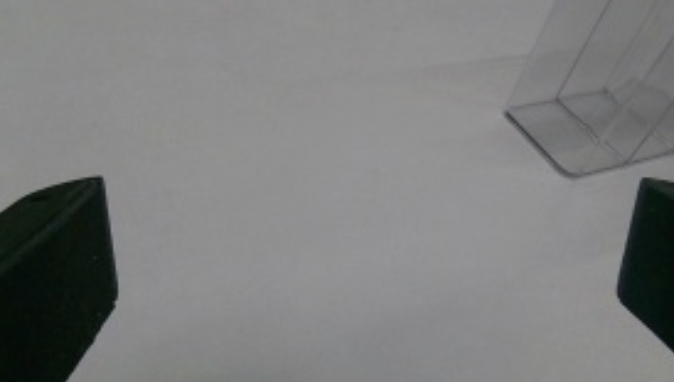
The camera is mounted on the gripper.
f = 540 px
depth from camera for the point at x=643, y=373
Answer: It's about 8.1 in away.
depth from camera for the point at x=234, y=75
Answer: It's about 11.5 in away.
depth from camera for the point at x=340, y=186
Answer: It's about 9.8 in away.
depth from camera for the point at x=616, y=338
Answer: It's about 8.4 in away.
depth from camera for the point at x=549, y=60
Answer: It's about 10.7 in away.
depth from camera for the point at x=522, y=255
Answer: It's about 9.3 in away.
